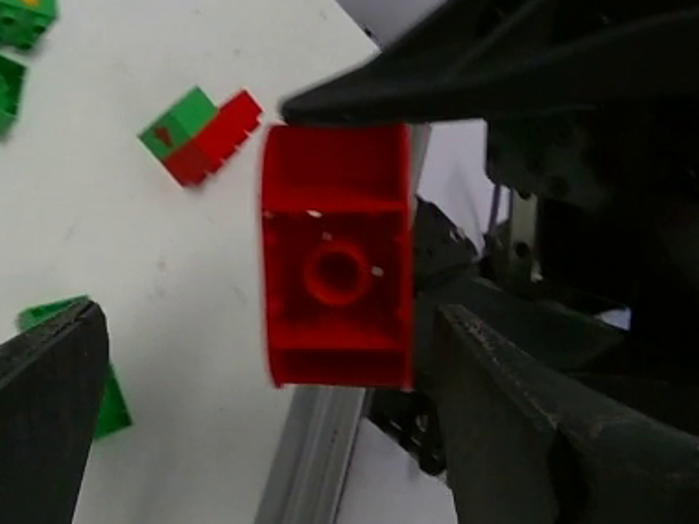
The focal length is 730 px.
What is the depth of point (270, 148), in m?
0.164
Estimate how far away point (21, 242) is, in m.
0.334
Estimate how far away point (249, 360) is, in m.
0.404
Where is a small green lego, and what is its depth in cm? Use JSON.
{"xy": [13, 8], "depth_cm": 34.3}
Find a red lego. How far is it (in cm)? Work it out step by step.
Position in the image: (336, 192)
Endpoints: (334, 130), (339, 385)
Apparent size = sqrt((339 - 334)**2 + (385 - 130)**2) = 255 px
True size ~ 5.8 cm
Depth = focal length * true size / apparent size = 730 * 5.8 / 255 = 16.6 cm
